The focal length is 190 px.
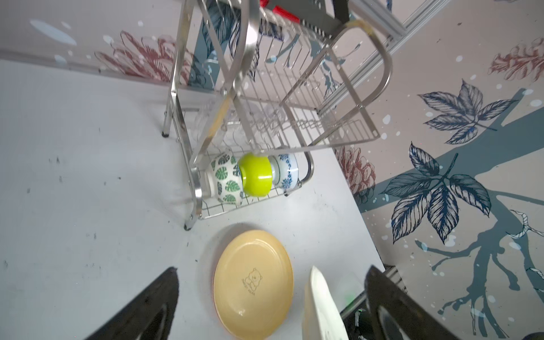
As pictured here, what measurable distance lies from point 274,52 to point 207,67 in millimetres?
222

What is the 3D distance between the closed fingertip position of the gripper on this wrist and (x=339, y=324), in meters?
0.205

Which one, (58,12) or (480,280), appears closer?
(58,12)

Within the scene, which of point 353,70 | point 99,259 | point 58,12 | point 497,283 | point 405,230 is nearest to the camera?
point 99,259

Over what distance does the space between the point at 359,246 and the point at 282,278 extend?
382 millimetres

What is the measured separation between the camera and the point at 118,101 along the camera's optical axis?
464 mm

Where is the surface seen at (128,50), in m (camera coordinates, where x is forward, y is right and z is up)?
(0.483, -0.361, 0.273)

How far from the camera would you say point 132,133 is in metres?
0.451

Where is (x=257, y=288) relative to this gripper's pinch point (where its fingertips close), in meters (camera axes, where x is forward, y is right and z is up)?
(0.344, -0.030, -0.213)

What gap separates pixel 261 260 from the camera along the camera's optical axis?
18.30 inches

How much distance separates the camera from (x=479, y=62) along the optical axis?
554 millimetres

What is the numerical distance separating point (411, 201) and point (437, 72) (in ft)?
1.383

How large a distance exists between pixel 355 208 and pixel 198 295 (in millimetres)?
652

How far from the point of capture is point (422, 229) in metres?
0.691

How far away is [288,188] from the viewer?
506 mm

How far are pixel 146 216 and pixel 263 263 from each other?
0.279 meters

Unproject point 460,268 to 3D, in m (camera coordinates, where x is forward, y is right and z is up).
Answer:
(0.616, 0.614, -0.311)

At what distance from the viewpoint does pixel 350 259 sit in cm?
65.7

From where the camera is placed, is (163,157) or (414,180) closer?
(163,157)

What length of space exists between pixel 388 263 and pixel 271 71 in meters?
0.857

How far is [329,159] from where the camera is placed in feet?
2.773

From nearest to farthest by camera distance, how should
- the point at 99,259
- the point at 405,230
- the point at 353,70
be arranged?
the point at 99,259, the point at 405,230, the point at 353,70

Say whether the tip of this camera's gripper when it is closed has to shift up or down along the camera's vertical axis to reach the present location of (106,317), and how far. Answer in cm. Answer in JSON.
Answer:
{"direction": "down", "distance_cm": 18.0}

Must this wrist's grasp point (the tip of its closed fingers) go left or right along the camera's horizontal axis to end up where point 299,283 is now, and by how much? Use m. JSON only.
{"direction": "right", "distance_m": 0.077}

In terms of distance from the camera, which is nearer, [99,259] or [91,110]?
[99,259]

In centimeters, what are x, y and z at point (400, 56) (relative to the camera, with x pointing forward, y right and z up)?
(71.2, 48.3, 38.2)

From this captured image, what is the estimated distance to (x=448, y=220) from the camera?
0.631 m
